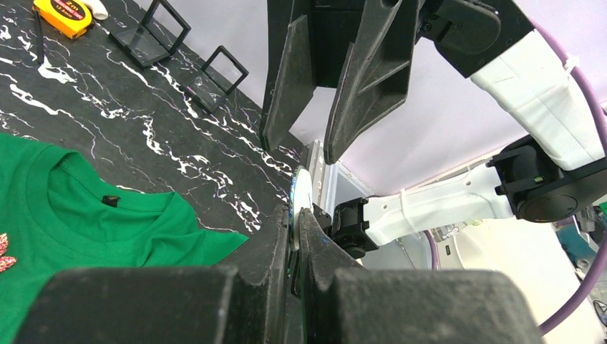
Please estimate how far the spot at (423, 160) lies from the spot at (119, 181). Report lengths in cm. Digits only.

66.5

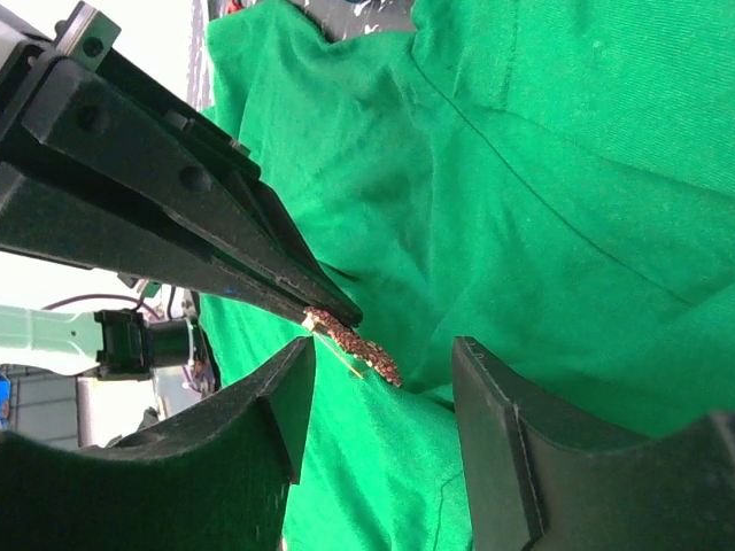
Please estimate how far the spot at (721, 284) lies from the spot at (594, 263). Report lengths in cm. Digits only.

3.6

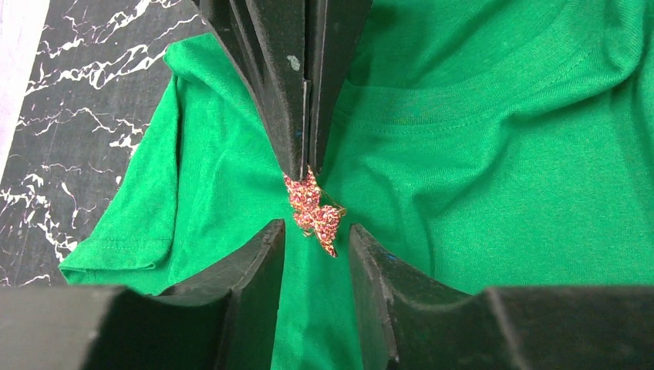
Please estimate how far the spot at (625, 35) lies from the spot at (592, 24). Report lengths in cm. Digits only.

1.9

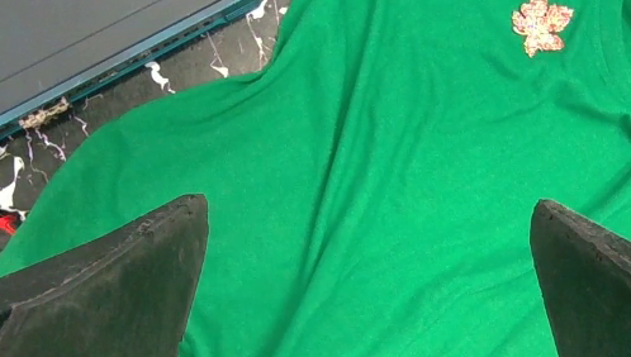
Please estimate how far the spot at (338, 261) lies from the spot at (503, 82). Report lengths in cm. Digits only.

17.1

